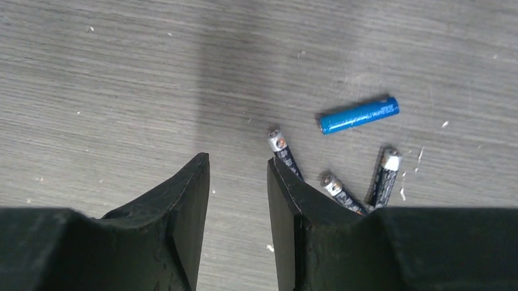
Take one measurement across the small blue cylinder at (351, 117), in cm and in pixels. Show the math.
True span: about 4.3 cm
Endpoints: (321, 127), (398, 104)
Span in pixels = sqrt((398 - 321)^2 + (127 - 104)^2) = 80 px
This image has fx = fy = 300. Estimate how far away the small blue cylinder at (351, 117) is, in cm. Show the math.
Distance from the camera = focal length * true span / span in pixels = 300 * 4.3 / 80 = 16.1 cm
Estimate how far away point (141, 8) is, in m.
0.16
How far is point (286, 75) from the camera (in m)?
0.17
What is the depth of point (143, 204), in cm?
8.4
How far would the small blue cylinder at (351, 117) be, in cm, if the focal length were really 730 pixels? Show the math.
Distance from the camera = focal length * true span / span in pixels = 730 * 4.3 / 80 = 39.2 cm
